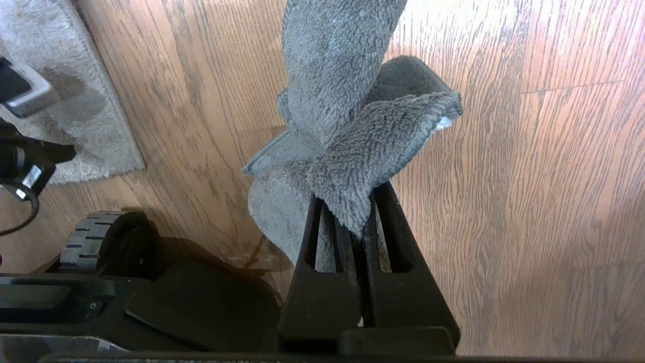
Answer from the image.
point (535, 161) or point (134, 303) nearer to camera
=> Point (134, 303).
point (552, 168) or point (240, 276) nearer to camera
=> Point (552, 168).
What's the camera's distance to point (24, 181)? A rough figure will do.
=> 0.35 m.
